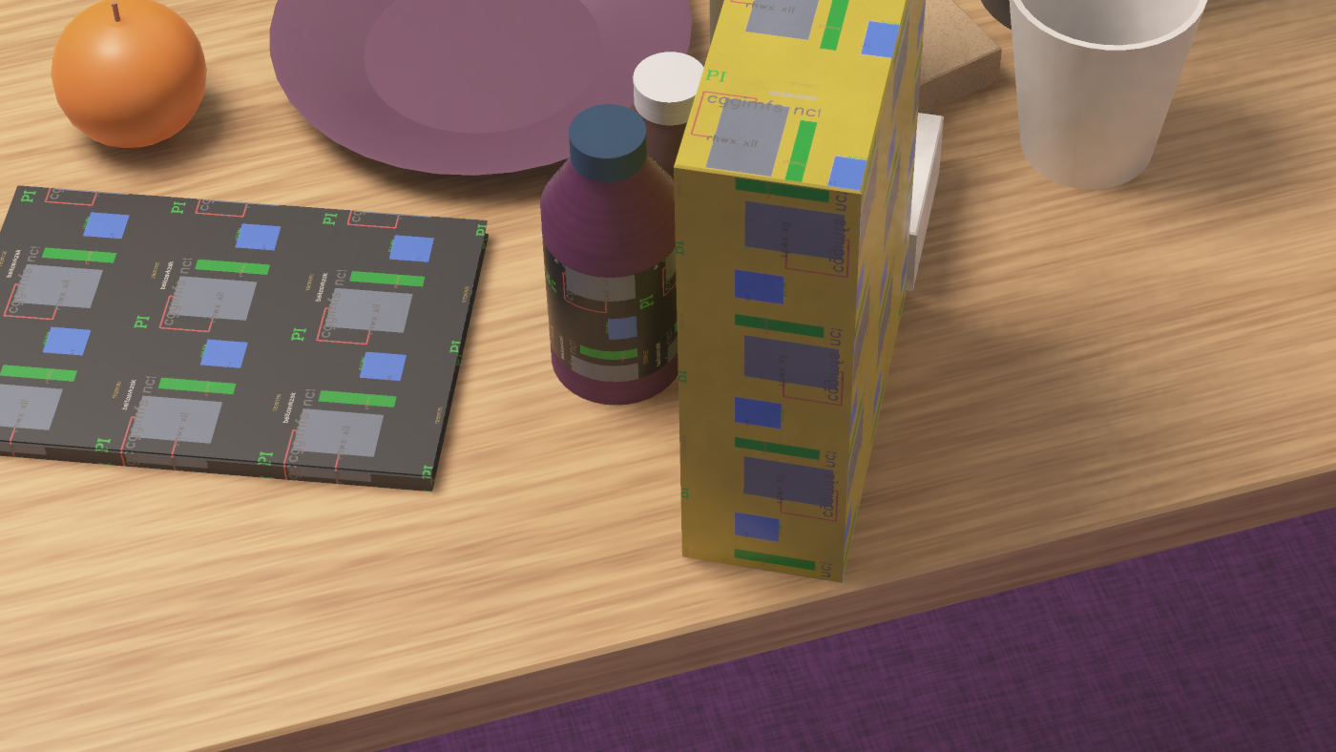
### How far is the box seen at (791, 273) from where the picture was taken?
0.99 m

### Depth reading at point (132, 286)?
1.22 m

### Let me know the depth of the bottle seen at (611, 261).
1.12 m

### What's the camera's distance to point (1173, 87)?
1.22 m

